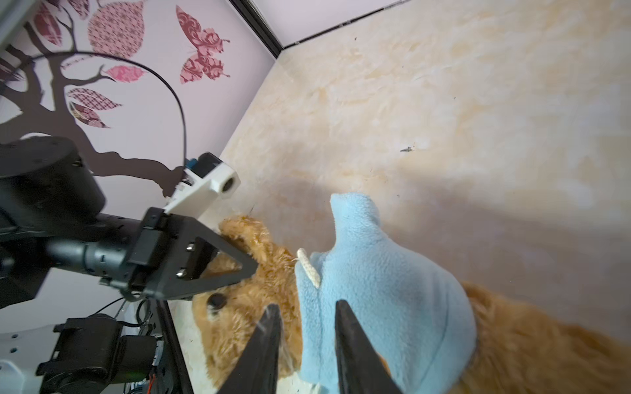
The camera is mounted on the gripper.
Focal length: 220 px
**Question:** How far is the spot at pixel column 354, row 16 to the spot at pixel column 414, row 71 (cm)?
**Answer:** 31.1 cm

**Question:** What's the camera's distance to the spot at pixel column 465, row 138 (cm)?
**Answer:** 23.7 cm

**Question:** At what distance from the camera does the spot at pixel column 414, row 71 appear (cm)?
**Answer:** 32.4 cm

